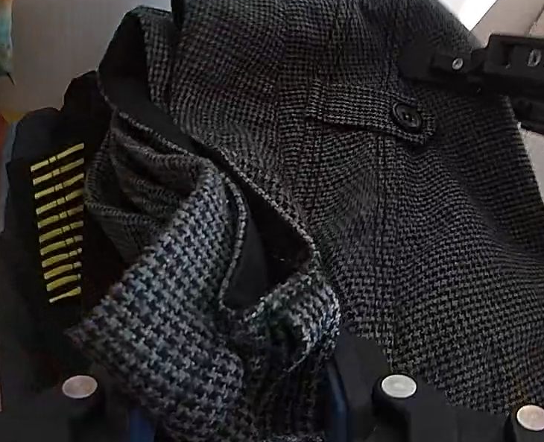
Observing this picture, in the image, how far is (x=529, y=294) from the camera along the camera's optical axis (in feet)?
0.505

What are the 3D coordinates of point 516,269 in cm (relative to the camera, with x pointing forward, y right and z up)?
(16.2, 9.6, -2.1)

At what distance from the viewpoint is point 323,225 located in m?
0.159

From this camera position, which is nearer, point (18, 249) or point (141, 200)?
point (141, 200)

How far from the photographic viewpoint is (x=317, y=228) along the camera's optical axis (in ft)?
0.518

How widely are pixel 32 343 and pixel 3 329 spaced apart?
20 millimetres

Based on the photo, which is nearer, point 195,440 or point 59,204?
point 195,440

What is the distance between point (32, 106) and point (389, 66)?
0.843ft

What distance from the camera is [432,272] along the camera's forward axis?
14.7 cm

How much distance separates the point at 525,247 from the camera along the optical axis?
17.6cm

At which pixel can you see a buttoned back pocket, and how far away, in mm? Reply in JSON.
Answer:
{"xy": [406, 115], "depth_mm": 198}

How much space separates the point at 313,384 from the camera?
10.3cm

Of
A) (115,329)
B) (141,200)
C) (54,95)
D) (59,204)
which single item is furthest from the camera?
(54,95)

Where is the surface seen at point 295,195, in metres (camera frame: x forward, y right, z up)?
(0.171, 0.009, 0.009)

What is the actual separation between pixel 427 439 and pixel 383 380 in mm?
17

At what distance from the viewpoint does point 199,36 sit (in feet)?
0.591

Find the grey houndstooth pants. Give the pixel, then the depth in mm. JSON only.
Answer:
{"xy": [387, 216], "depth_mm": 165}

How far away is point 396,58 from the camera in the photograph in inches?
8.17

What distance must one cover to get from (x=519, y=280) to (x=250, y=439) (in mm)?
119
